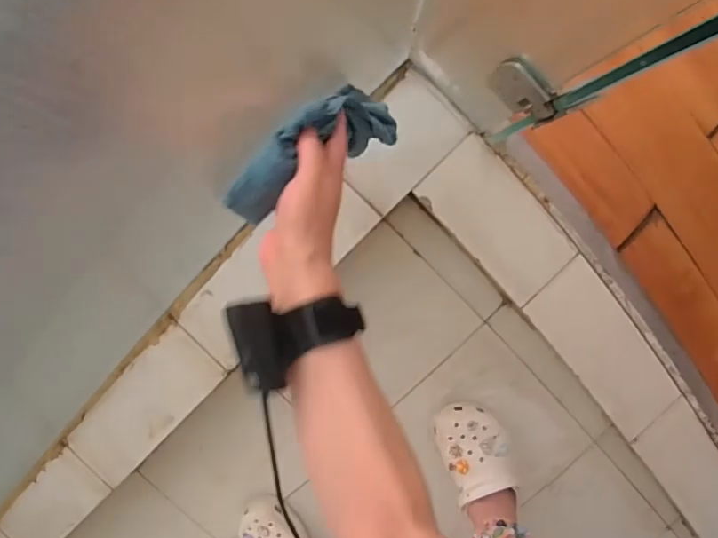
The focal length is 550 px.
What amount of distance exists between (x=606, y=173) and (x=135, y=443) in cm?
83.3

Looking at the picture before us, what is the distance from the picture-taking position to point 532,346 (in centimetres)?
77.8

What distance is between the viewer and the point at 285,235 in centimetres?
41.4

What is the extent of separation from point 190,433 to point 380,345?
34.0 centimetres

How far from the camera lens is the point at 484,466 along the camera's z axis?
74.9 centimetres

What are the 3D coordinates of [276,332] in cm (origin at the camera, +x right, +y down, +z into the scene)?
(-6.1, 4.7, 40.1)

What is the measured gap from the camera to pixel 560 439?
0.809 meters

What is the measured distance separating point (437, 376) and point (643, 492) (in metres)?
0.446

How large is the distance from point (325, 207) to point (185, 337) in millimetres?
397

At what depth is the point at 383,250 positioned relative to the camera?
2.516 ft

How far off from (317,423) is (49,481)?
645mm

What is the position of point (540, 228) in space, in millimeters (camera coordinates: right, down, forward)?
(239, -52, 693)

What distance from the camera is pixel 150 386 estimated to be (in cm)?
73.4

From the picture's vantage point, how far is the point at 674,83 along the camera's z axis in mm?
754

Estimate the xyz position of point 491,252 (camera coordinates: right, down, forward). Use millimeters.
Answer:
(176, -22, 712)

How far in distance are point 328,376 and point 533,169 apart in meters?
0.438

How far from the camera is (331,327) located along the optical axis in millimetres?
399

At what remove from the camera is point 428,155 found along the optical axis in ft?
2.245
